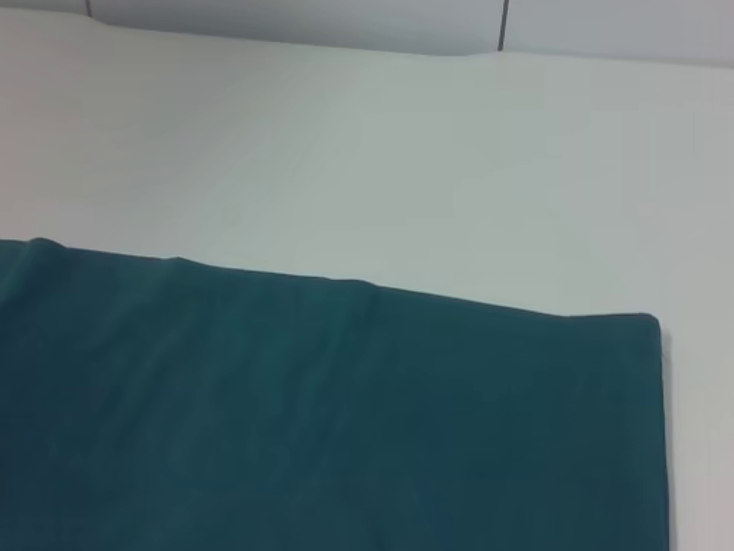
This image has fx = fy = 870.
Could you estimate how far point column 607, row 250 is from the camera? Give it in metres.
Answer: 0.522 metres
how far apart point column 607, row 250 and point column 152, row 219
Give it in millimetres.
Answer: 277 millimetres
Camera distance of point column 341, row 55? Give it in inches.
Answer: 30.3 inches
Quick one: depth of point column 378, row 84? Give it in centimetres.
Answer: 72.0 centimetres
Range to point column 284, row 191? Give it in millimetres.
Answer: 574 millimetres
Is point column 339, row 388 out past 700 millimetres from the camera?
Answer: no
